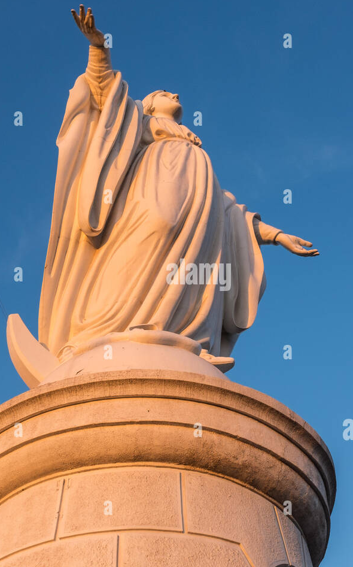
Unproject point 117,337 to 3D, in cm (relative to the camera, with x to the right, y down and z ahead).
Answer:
(-49, 45, 743)

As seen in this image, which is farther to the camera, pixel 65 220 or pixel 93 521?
pixel 65 220

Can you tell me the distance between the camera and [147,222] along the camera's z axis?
327 inches

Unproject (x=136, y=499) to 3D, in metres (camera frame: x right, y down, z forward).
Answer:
(-0.27, 1.45, 5.95)

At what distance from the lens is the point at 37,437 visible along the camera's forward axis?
20.9 ft

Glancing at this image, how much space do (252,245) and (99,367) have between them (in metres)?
3.06

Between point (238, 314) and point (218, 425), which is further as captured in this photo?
point (238, 314)

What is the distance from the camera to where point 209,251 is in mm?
8738

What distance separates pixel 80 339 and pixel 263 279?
93.3 inches

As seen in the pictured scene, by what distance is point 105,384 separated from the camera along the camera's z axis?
6.38m

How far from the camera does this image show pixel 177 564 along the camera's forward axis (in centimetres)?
558

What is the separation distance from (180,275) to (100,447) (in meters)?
2.33

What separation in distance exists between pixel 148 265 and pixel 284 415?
6.98 ft

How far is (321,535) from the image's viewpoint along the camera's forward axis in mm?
7064

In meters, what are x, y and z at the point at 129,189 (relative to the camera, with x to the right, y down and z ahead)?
(-0.46, -0.93, 8.84)

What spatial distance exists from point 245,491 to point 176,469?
21.3 inches

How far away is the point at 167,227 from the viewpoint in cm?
825

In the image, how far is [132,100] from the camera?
31.0 feet

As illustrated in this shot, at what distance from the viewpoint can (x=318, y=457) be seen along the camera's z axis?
6892 millimetres

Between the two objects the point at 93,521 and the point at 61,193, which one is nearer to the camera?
the point at 93,521

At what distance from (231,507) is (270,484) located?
0.47 metres
